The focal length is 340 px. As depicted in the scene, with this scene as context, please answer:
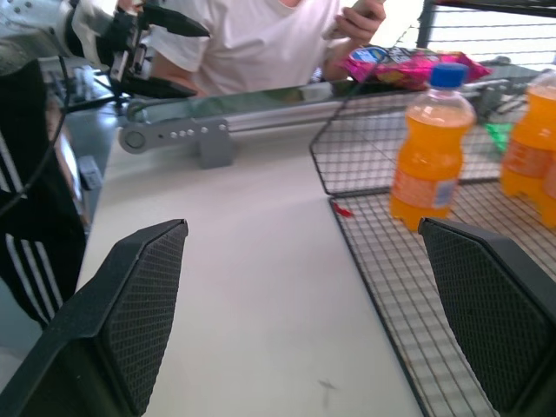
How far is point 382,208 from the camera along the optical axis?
0.40 metres

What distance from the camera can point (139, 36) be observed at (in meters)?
0.40

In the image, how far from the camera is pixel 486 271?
72mm

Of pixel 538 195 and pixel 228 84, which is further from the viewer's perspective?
pixel 228 84

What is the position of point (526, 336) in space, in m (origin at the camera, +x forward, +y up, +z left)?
(0.061, -0.023, -0.046)

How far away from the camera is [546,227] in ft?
1.17

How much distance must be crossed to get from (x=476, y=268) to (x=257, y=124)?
43.6cm

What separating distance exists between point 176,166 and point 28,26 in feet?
0.75

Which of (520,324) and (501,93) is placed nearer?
(520,324)

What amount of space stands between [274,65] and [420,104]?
544 millimetres

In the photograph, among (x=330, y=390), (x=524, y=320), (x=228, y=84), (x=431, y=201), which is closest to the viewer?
(x=524, y=320)

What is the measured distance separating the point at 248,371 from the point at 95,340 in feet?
0.69

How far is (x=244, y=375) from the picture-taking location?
241mm

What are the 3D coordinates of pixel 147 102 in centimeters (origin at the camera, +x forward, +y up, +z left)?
(50.2, 15.5, 18.5)

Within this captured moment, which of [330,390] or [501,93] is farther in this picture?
[501,93]

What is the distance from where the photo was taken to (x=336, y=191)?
1.383 feet

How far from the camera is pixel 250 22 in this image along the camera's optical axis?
28.61 inches

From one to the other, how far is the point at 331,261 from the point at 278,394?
13.6 centimetres

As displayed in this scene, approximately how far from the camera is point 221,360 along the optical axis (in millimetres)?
250

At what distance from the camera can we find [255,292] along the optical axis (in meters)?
0.30

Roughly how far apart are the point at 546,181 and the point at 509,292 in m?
0.38

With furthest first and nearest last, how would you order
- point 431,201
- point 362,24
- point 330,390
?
1. point 362,24
2. point 431,201
3. point 330,390

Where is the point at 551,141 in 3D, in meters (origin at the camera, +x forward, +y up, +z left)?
(0.352, 0.070, -0.289)
